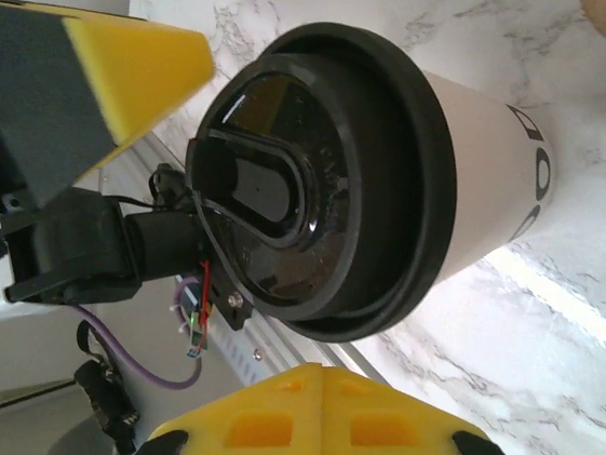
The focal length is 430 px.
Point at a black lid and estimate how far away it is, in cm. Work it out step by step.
Position in the image: (311, 184)
Edges: (265, 52), (399, 319)
Size in pixels = √((399 − 265)² + (319 − 52)²) = 299 px
True size ≈ 7.5 cm
Distance = focal length × true size ÷ size in pixels = 430 × 7.5 ÷ 299 = 10.8 cm
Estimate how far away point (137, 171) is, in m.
0.528
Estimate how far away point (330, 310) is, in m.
0.102
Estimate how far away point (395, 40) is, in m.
0.223
